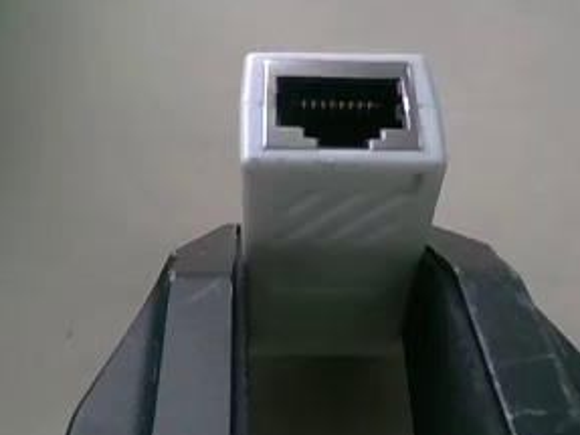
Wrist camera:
Prompt: How much is the width of the white coupler in centimeters? Return JSON.
Response: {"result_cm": 1.9}

Prompt: What is the distance between the camera and the white coupler in centimeters? Return JSON.
Response: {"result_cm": 7.9}

Prompt: how long the white coupler in real life
Use centimeters. Return JSON.
Response: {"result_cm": 3.4}

